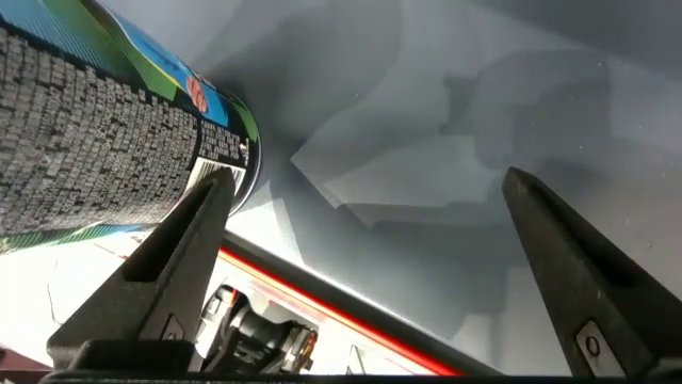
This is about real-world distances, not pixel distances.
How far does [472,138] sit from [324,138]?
6.2cm

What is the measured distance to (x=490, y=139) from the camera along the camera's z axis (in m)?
0.14

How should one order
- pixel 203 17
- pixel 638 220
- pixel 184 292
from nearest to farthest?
pixel 184 292
pixel 638 220
pixel 203 17

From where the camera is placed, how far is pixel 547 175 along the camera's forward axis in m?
0.14

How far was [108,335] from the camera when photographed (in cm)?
6.4

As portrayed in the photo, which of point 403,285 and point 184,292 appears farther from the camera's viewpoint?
point 403,285

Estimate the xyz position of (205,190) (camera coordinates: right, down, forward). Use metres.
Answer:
(-0.045, -0.001, 0.115)

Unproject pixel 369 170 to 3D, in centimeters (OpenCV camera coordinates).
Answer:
(1.2, -1.0, 14.7)

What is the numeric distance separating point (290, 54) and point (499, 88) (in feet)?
0.30

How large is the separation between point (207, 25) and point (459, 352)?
18.8cm

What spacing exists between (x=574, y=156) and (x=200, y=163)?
14.3cm

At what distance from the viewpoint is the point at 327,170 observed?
0.493ft

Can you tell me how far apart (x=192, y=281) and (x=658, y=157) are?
17.2 centimetres

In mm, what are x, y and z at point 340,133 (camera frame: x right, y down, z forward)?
(0, -26, 150)

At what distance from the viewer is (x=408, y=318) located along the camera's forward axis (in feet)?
0.47

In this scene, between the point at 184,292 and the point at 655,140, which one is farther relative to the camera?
the point at 655,140

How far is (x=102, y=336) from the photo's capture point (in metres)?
0.06

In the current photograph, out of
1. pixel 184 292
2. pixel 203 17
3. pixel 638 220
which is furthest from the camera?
pixel 203 17

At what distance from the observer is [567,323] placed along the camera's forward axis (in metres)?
0.09

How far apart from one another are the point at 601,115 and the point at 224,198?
14.9 centimetres

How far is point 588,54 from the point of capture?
5.50 inches

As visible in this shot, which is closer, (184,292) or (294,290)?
(184,292)

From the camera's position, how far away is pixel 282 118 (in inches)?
6.17
